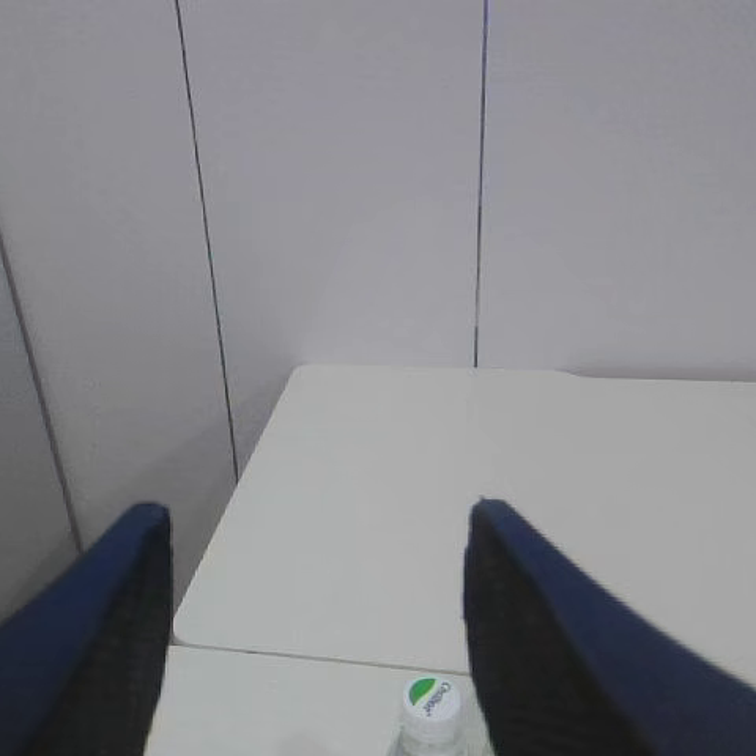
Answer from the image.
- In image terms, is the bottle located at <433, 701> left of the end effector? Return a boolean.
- false
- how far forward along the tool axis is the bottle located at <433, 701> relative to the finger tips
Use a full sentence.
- The along-axis distance from the fingertips to the bottle located at <433, 701> works out to 21.9 centimeters.
